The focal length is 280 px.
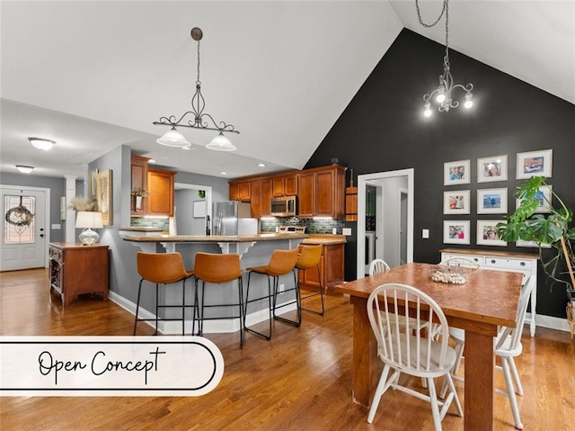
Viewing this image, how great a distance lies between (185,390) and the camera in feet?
6.84

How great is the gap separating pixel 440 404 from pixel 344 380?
0.69 meters

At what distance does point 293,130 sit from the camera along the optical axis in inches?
195

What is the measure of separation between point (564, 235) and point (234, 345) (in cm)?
376

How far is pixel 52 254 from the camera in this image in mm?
4574

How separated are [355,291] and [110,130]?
11.2 ft

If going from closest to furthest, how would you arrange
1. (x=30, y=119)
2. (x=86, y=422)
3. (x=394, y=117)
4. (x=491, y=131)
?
(x=86, y=422)
(x=30, y=119)
(x=491, y=131)
(x=394, y=117)

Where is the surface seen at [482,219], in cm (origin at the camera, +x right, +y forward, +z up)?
(264, 383, -5)

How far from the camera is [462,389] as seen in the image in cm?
215

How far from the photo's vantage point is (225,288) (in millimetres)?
3193

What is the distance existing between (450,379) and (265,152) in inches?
161

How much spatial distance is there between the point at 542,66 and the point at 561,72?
0.62ft

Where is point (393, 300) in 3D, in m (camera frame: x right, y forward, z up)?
(0.66, 1.75, -0.53)

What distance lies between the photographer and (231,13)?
9.57 feet

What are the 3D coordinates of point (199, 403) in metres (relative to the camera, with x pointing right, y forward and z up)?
(-0.61, 1.95, -1.30)

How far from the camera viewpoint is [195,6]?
272cm

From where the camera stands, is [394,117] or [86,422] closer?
[86,422]

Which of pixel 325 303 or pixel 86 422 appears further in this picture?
pixel 325 303

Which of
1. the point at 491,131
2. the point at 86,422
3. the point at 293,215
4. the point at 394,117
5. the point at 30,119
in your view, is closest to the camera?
the point at 86,422

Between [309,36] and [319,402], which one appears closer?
[319,402]

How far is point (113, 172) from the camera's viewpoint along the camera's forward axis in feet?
14.0

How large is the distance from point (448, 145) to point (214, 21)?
3479 mm

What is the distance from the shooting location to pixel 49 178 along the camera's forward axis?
7203 millimetres
